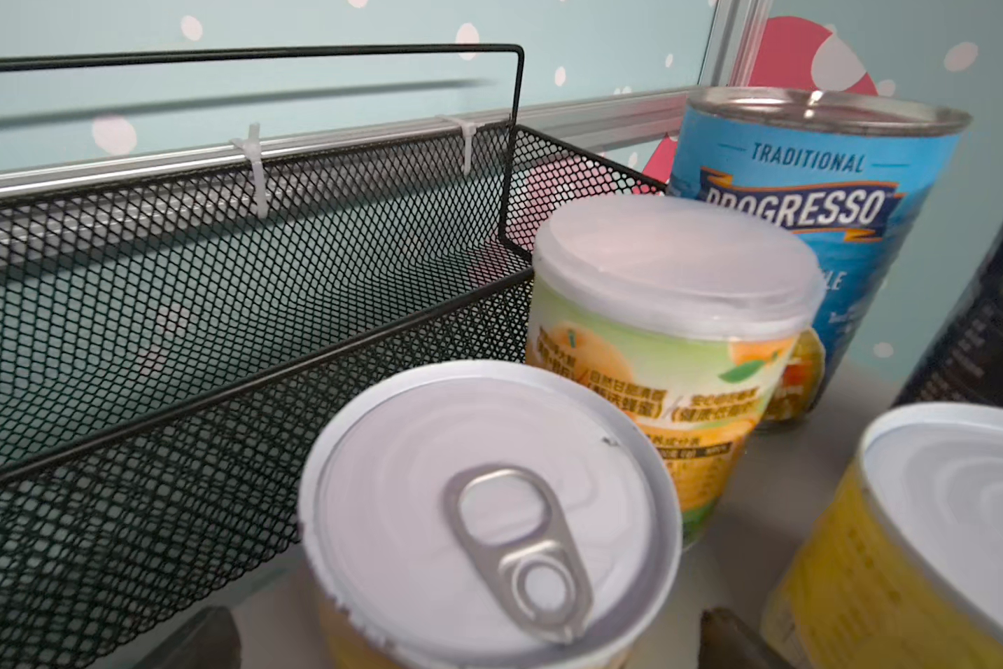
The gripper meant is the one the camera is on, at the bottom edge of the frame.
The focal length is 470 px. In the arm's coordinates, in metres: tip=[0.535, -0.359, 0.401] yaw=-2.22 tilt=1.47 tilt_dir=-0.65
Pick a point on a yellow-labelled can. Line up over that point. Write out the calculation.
Yellow-labelled can: at (941, 607)
Where the gripper would land: (458, 640)
Offset right in the image ≈ 0.081 m
Offset up in the image ≈ -0.006 m, after correcting for the viewing angle (in raw pixels, the point is above the landing spot)
Image right, in the arm's axes = (cos(yaw), sin(yaw)) = (cos(-2.22), sin(-2.22)) = (-0.605, -0.797)
Image up, in the arm's axes = (-sin(yaw), cos(yaw)) = (0.797, -0.605)
Move = offset right × image right + offset up × image up = 0.081 × (-0.605, -0.797) + (-0.006) × (0.797, -0.605) = (-0.054, -0.061) m
New position = tip + move = (0.535, -0.359) + (-0.054, -0.061) = (0.481, -0.420) m
Length of the move = √((-0.054)² + (-0.061)²) = 0.081 m
Lined up before the move (within 0.02 m)? 0.081 ≥ 0.02, so no
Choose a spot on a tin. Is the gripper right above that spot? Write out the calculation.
Tin: at (829, 163)
Where the gripper would land: (458, 640)
Offset right in the image ≈ 0.112 m
Offset up in the image ≈ 0.097 m
Image right, in the arm's axes = (cos(yaw), sin(yaw)) = (cos(-2.22), sin(-2.22)) = (-0.605, -0.797)
Image up, in the arm's axes = (-sin(yaw), cos(yaw)) = (0.797, -0.605)
Move = offset right × image right + offset up × image up = 0.112 × (-0.605, -0.797) + 0.097 × (0.797, -0.605) = (0.010, -0.148) m
New position = tip + move = (0.535, -0.359) + (0.010, -0.148) = (0.545, -0.507) m
Length of the move = √(0.010² + (-0.148)²) = 0.148 m
Lined up (within 0.02 m)? 0.148 ≥ 0.02, so no
